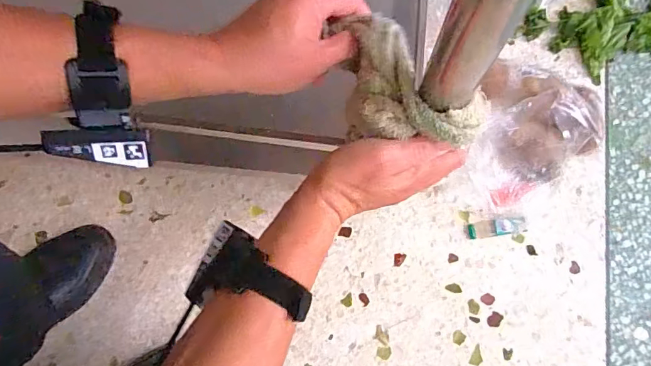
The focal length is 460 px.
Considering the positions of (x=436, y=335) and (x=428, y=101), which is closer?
(x=428, y=101)

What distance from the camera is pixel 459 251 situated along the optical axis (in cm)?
63.2

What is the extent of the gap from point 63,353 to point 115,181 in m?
0.24

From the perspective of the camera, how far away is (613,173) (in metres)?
0.66

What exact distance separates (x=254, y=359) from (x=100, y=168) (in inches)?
18.85

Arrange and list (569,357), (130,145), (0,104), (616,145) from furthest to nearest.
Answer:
(616,145) → (569,357) → (130,145) → (0,104)

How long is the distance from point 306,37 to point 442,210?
0.38 metres

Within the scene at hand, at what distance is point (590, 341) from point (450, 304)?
193 mm

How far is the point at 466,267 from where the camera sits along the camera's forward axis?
627 millimetres

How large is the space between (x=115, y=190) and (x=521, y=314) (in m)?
0.59

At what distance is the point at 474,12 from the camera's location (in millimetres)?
246

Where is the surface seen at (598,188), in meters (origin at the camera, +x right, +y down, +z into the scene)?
(0.399, 0.008, 0.651)

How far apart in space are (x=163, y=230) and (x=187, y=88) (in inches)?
14.29

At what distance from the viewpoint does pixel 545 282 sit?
24.46 inches

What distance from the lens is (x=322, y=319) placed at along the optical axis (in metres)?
0.61

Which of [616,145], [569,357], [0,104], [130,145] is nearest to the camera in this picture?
[0,104]

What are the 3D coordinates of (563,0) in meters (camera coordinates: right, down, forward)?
(0.377, -0.287, 0.718)

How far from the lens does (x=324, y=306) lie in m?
0.61

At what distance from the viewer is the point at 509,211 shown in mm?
634

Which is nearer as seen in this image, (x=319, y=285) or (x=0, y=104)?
(x=0, y=104)

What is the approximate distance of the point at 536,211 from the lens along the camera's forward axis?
25.19 inches

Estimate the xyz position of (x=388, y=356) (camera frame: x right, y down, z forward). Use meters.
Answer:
(0.084, 0.232, 0.598)

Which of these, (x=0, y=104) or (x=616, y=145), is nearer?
(x=0, y=104)
